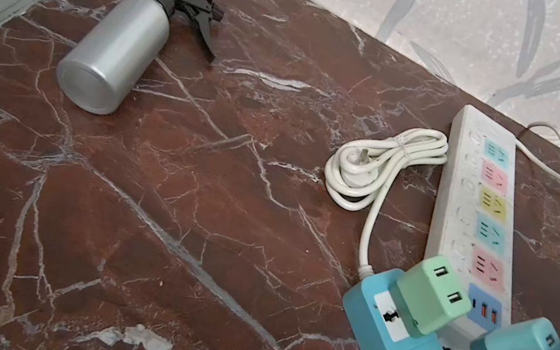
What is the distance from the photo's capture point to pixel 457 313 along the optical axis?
25.3cm

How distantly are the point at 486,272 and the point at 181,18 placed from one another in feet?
1.28

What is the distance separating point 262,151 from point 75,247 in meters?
0.17

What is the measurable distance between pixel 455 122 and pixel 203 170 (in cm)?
32.9

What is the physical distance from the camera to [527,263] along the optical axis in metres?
0.42

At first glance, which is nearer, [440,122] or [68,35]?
[68,35]

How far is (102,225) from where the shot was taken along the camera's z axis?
11.35 inches

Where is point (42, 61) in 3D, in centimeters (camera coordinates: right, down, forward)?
(-19.6, -8.8, 34.8)

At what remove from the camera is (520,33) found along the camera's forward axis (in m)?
0.54

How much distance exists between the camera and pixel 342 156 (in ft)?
1.18

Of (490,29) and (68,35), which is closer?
(68,35)

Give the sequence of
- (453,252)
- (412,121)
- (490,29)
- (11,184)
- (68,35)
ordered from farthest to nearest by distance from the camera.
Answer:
(490,29), (412,121), (68,35), (453,252), (11,184)

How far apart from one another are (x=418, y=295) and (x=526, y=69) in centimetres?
46.7

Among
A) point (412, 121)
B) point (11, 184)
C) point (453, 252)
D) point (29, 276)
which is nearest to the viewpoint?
point (29, 276)

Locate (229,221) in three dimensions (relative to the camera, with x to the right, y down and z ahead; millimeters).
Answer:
(-39, 35, 323)

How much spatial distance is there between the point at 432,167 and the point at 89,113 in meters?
0.35

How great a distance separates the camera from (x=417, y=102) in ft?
1.70

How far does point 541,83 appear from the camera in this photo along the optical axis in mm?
578

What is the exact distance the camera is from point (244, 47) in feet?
1.49

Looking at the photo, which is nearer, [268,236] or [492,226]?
[268,236]

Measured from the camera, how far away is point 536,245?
44.1cm

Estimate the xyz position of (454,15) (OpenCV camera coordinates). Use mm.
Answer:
(252, -214, 556)

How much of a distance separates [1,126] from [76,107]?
0.05 metres
